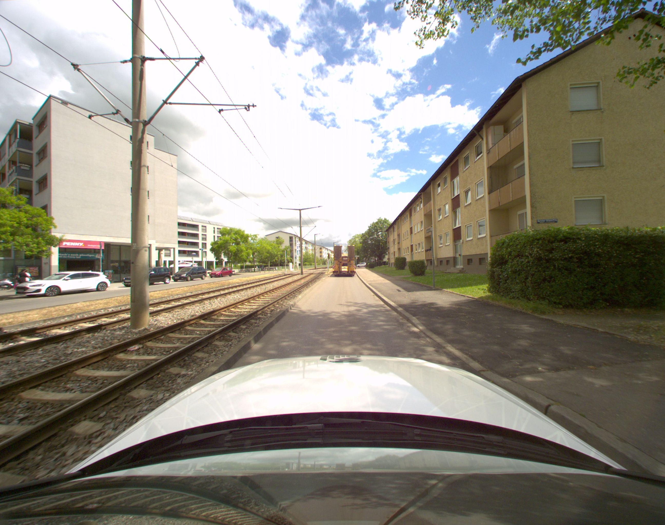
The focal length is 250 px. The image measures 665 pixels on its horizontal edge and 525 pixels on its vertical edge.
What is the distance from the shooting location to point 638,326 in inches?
165

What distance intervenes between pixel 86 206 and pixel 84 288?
1174cm

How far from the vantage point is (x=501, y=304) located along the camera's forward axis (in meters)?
7.11

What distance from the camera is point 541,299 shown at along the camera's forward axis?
634cm

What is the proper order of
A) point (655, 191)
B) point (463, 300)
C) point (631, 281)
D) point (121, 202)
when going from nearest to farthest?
1. point (631, 281)
2. point (463, 300)
3. point (655, 191)
4. point (121, 202)

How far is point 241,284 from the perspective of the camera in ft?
64.5

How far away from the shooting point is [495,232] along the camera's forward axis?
15909mm

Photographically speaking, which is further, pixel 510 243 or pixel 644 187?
pixel 644 187

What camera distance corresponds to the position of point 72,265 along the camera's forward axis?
33.0m

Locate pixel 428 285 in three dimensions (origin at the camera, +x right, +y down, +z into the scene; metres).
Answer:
(4.77, 1.26, 13.03)

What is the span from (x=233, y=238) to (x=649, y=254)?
4256cm

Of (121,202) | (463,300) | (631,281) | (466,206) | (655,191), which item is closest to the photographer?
(631,281)

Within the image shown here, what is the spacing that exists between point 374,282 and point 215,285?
459 inches

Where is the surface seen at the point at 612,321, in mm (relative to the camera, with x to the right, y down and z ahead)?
(5144, 1114, 4645)

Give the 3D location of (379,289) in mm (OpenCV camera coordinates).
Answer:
(2155, 1433, 12745)

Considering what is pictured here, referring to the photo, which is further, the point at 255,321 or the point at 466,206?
the point at 466,206

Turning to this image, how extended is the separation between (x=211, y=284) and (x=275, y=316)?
1605 centimetres

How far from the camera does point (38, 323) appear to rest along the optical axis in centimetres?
697

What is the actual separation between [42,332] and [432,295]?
11782mm

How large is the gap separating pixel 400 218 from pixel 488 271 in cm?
4028

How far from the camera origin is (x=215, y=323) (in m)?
7.16

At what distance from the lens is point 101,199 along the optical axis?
24535 millimetres
